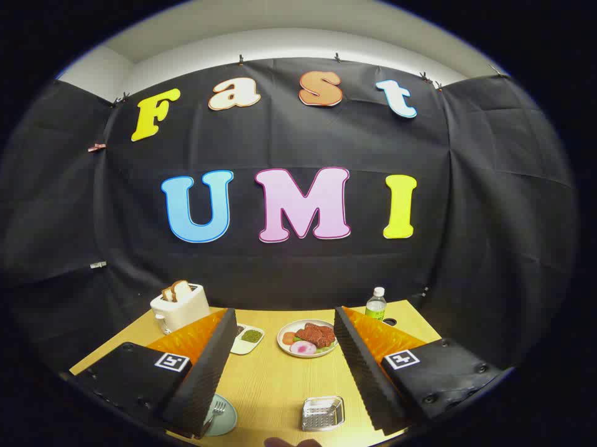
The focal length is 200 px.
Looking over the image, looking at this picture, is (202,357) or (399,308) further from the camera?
(399,308)

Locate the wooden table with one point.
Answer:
(275, 384)

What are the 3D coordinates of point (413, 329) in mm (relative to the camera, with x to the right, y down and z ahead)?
(396, 399, 514)

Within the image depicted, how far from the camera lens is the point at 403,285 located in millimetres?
866

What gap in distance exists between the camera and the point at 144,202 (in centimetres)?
75.6

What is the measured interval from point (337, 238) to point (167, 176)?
806 millimetres

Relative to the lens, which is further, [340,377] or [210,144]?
[210,144]

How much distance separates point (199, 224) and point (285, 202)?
37.4 centimetres

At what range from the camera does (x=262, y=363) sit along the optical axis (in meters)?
0.430

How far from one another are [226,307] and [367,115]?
1223 mm

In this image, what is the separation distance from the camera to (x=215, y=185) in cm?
76.6

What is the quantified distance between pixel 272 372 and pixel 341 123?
3.506 feet

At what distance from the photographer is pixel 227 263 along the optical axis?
803 mm

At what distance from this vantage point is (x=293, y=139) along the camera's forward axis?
0.775 meters

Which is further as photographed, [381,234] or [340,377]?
[381,234]

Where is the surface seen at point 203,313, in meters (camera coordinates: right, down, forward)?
(-0.351, 0.384, 0.633)

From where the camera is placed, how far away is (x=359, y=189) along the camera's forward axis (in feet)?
2.640

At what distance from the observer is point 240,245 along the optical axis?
2.617 ft
